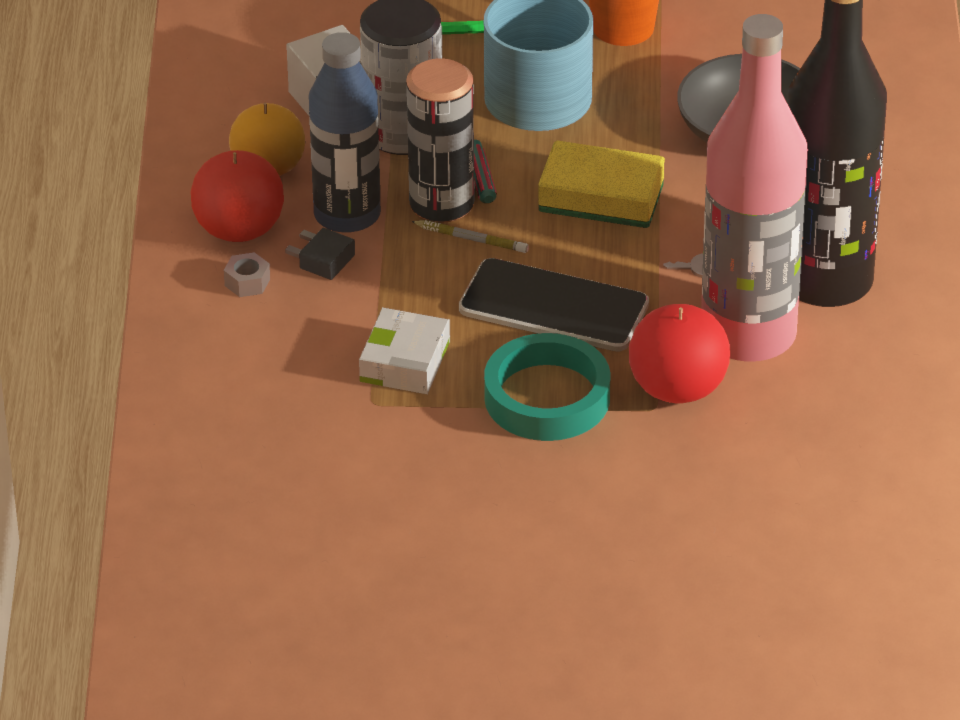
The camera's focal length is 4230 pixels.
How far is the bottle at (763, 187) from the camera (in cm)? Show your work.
Real span ~ 7.4 cm
Edges: (706, 185), (804, 189)
Span in pixels = sqrt((804 - 706)**2 + (189 - 185)**2) = 98 px
Depth = focal length * real span / span in pixels = 4230 * 7.4 / 98 = 319.4 cm
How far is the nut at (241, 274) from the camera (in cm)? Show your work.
Real span ~ 3.6 cm
Edges: (224, 274), (269, 274)
Span in pixels = 269 - 224 = 45 px
Depth = focal length * real span / span in pixels = 4230 * 3.6 / 45 = 338.4 cm
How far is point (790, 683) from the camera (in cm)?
305.2
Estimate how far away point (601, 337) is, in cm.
331.9
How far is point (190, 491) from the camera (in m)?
3.21
